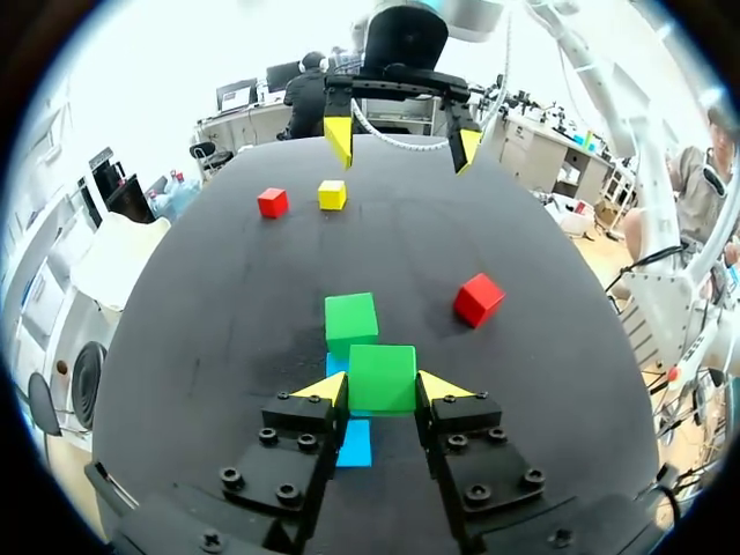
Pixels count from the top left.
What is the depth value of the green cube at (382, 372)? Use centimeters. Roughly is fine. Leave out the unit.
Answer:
10
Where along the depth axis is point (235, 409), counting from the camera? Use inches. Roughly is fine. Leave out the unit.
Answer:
6
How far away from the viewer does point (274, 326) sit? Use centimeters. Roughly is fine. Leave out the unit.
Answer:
20
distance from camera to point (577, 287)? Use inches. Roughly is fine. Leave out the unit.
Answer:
10
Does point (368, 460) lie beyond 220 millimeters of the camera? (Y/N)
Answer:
N.
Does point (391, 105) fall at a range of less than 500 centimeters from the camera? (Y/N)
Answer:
Y.
